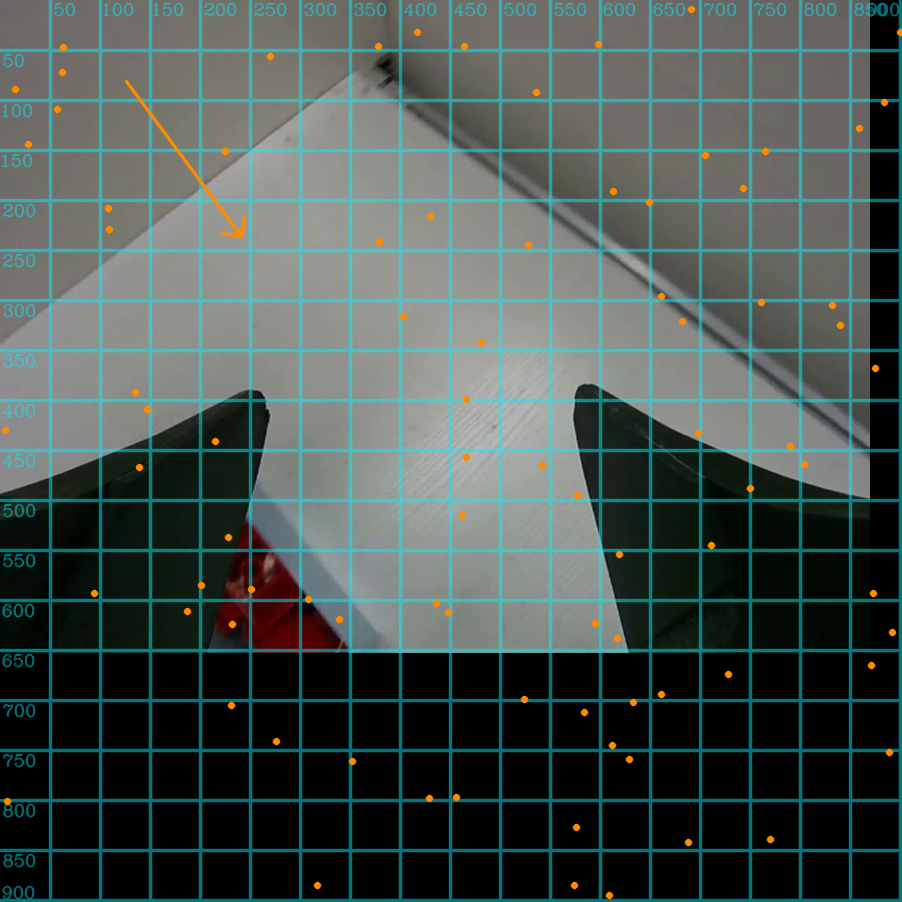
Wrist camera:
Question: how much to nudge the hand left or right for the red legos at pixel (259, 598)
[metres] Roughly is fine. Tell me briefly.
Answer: 0.10 meters to the left, roughly.

